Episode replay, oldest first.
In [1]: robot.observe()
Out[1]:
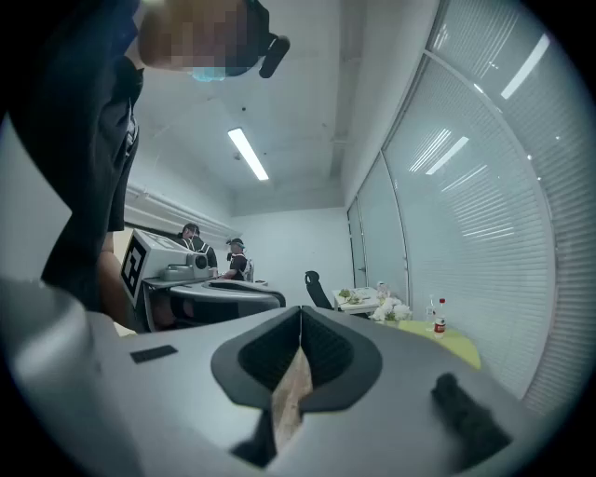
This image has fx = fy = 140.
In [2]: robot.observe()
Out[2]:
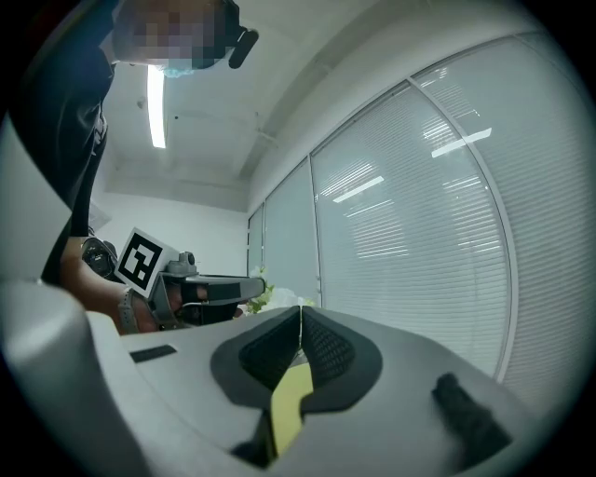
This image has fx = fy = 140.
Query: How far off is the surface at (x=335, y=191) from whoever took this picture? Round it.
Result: 1.0 metres or so.
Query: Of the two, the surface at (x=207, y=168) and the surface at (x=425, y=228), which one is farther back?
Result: The surface at (x=207, y=168) is further.
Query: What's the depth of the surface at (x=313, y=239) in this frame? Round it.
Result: Depth: 1.2 metres.
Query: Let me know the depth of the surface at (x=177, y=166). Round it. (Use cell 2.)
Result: Approximately 2.3 metres.
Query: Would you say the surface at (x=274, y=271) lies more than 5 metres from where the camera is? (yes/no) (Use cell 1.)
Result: no
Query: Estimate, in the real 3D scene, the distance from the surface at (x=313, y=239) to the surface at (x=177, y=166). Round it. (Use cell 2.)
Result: ~3.4 metres
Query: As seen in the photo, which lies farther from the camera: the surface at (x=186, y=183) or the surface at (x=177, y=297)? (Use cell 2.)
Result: The surface at (x=186, y=183), I'd say.
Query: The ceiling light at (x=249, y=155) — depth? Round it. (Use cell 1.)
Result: 2.3 metres.
